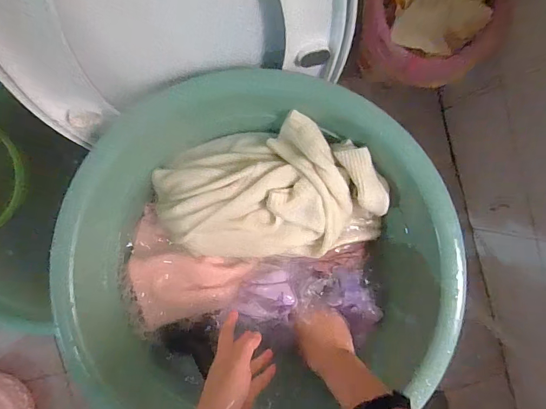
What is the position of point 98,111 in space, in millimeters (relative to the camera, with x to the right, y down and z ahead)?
(-213, -114, 434)

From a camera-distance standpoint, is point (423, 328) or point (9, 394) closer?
point (423, 328)

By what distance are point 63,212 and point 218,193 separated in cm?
18.8

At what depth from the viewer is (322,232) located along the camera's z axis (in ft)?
1.557

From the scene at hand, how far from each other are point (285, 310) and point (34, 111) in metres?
0.415

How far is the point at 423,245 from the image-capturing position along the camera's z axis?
0.478 meters

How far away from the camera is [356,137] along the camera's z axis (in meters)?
0.479

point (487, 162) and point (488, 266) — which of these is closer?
point (487, 162)

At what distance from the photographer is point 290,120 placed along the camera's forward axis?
1.539ft

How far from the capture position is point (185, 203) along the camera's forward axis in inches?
19.05

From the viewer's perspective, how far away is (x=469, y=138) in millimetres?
901

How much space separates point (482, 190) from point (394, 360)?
0.613 metres

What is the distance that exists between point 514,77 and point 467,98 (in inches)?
5.29

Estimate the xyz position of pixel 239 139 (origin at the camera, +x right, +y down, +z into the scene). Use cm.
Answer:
(-4.8, -9.3, 51.6)

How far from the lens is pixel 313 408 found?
1.603 ft

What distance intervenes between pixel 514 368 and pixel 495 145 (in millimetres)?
612

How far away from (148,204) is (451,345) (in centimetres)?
44.5

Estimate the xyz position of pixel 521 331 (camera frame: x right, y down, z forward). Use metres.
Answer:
(0.635, 0.327, 0.937)

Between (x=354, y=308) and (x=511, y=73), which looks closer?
(x=354, y=308)

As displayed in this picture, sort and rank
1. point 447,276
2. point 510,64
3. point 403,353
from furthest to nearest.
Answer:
point 510,64
point 403,353
point 447,276

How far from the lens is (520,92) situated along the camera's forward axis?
73.4 centimetres

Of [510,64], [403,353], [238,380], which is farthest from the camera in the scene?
[510,64]

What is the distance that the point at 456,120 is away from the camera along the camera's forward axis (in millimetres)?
918
